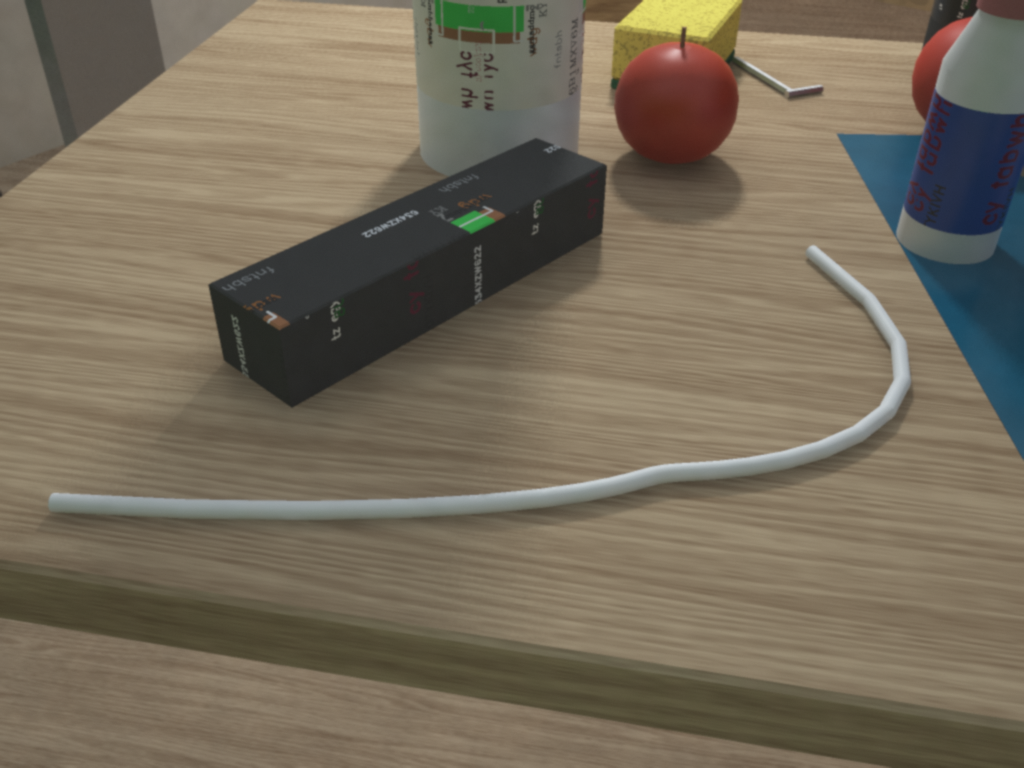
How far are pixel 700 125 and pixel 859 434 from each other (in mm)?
215

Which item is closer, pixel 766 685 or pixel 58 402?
pixel 766 685

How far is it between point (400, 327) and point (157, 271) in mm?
129

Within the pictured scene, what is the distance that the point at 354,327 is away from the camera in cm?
37.9

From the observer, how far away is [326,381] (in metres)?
0.380

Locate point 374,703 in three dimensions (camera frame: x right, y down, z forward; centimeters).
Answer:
(-17.7, 41.1, 129.0)

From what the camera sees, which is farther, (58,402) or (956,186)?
(956,186)

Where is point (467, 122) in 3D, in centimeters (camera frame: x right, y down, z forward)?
(-2.2, -13.2, 50.5)

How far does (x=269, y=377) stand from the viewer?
1.226 feet

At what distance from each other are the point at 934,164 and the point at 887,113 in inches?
6.93

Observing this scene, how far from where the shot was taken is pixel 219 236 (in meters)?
0.477

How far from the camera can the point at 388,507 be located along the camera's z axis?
1.063 feet

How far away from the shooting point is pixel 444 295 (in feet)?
1.348

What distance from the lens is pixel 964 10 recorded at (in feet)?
1.940

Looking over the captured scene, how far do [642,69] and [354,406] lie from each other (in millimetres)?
251

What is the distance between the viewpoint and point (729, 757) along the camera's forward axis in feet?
4.041
